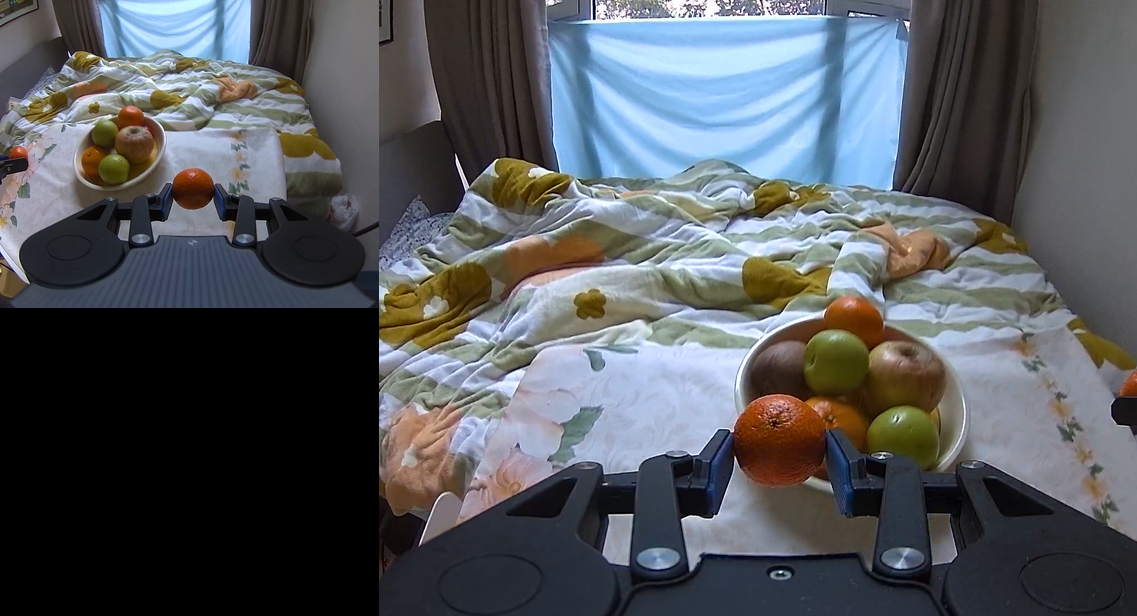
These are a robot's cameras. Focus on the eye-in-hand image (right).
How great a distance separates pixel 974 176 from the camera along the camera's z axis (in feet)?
4.272

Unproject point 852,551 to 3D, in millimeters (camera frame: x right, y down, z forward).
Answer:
(65, 168, 247)

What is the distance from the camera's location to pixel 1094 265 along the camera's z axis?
83.3 centimetres

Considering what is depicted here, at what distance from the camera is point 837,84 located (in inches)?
51.98

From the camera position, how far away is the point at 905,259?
891 millimetres

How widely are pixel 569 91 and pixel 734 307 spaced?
3.943 feet

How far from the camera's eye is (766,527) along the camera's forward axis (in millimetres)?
264

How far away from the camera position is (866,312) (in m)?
0.359

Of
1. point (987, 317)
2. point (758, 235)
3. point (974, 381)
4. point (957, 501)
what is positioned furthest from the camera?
point (758, 235)

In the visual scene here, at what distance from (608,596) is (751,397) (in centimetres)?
28.7

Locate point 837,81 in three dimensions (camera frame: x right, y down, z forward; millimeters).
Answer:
(273, -822, 1315)

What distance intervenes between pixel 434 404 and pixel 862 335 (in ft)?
2.436

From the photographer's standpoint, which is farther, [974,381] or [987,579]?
[974,381]

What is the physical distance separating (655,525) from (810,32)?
152.9 cm

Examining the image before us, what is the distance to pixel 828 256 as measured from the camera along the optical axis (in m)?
0.902

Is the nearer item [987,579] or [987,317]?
[987,579]

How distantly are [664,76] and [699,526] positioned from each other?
1.472m

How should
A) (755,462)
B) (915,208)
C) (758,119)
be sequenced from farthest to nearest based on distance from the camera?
(758,119) > (915,208) > (755,462)

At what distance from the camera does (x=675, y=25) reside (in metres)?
1.187

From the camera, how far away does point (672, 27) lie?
119.3 cm

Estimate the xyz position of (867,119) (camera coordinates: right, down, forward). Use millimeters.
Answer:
(396, -711, 1395)

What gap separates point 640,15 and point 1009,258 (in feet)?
4.731

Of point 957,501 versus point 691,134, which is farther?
point 691,134
